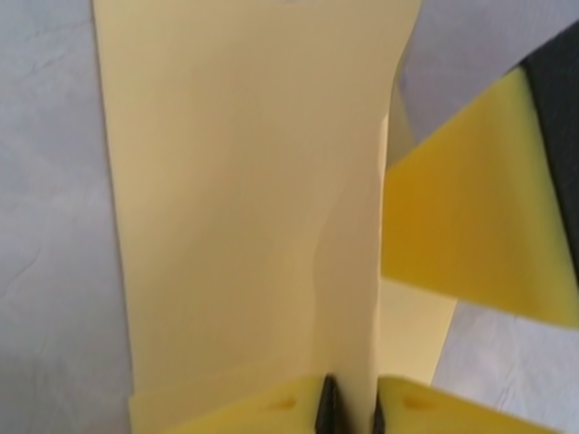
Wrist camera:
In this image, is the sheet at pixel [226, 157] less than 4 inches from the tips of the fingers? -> Yep
